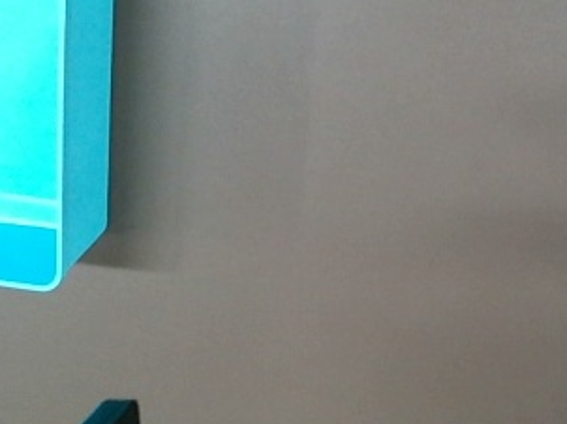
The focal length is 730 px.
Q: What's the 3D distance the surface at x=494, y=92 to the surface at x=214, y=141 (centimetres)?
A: ~22.8 centimetres
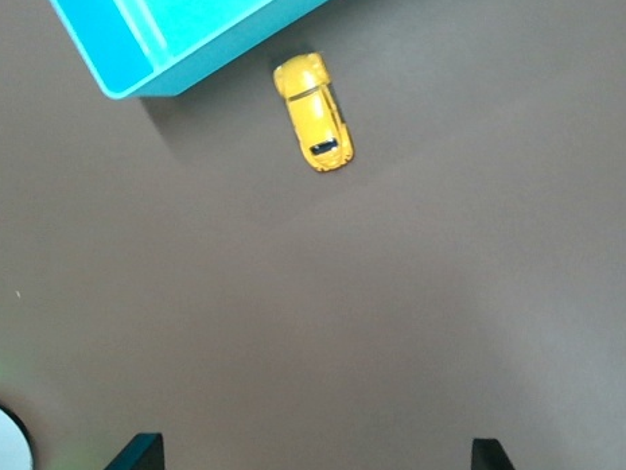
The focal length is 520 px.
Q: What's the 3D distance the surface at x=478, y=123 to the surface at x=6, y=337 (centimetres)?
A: ~57.1 centimetres
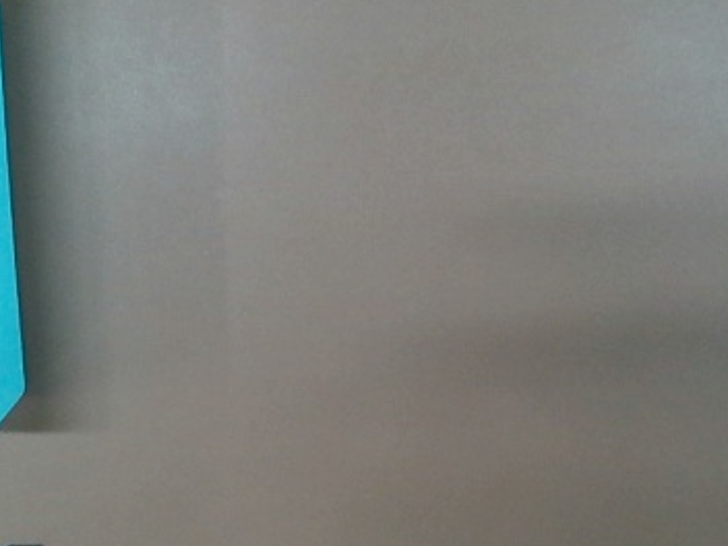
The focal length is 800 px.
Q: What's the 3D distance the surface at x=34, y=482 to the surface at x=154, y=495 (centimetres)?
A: ~9.7 centimetres
